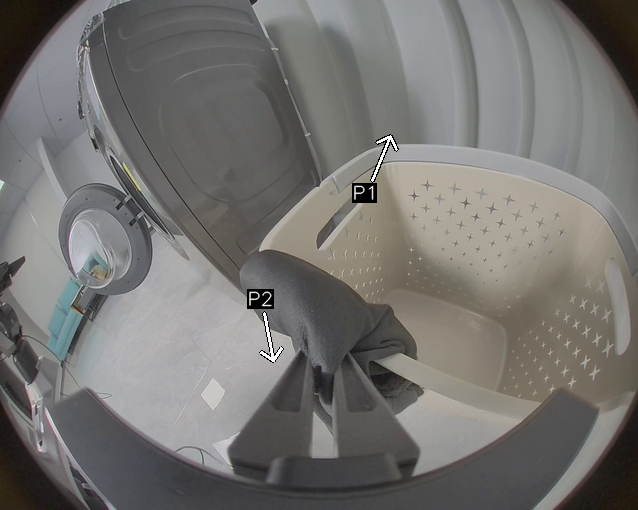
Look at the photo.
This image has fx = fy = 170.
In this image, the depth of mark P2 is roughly 16.1 in.
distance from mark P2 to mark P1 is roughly 28.5 in
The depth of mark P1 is 17.1 in.
